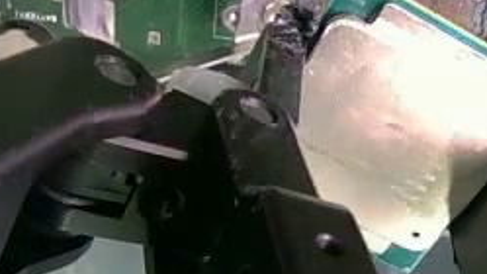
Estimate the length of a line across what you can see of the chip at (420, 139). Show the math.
Physical span ~ 4.1 cm
Endpoints: (303, 69), (486, 179)
Apparent span = sqrt((486 - 303)**2 + (179 - 69)**2) = 214 px
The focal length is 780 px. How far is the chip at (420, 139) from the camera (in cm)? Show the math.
Depth = focal length * physical span / apparent span = 780 * 4.1 / 214 = 14.9 cm
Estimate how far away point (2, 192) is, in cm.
8.4
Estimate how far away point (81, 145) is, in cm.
9.7
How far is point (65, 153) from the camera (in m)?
0.095
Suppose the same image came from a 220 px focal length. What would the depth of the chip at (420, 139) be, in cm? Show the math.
Depth = focal length * physical span / apparent span = 220 * 4.1 / 214 = 4.2 cm
